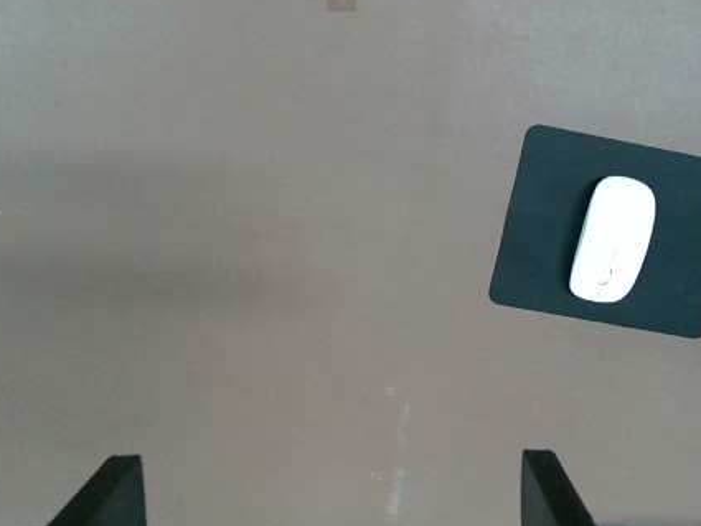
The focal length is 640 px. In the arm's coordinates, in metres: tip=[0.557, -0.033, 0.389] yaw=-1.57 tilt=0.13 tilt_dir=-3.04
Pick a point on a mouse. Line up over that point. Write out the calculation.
Mouse: at (622, 211)
Going straight down, the gripper lands at: (357, 195)
Offset right in the image ≈ 0.225 m
Offset up in the image ≈ -0.015 m
Image right, in the arm's axes = (cos(yaw), sin(yaw)) = (cos(-1.57), sin(-1.57)) = (0.001, -1.000)
Image up, in the arm's axes = (-sin(yaw), cos(yaw)) = (1.000, 0.001)
Move = offset right · image right + offset up · image up = 0.225 · (0.001, -1.000) + (-0.015) · (1.000, 0.001) = (-0.015, -0.225) m
Goal = tip + move = (0.557, -0.033) + (-0.015, -0.225) = (0.542, -0.258) m
Distance to move = √((-0.015)² + (-0.225)²) = 0.225 m
Lined up before the move (within 0.02 m)? 0.225 ≥ 0.02, so no
